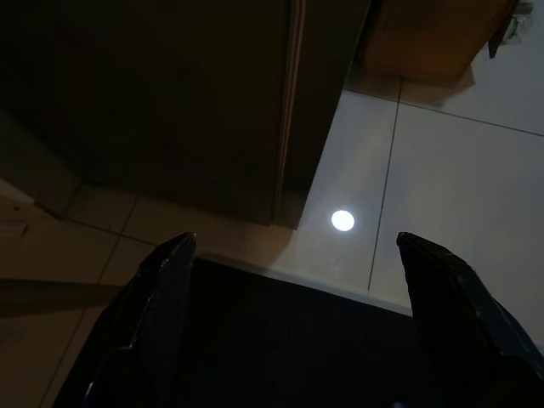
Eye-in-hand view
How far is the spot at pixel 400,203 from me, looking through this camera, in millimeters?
875 millimeters.
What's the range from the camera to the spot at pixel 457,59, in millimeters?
900 millimeters.
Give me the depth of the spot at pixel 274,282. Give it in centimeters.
79.0 centimeters.
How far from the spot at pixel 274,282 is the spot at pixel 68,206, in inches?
21.7 inches.
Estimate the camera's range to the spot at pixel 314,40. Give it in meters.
0.297 meters.
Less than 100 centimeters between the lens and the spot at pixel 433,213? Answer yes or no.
Yes.
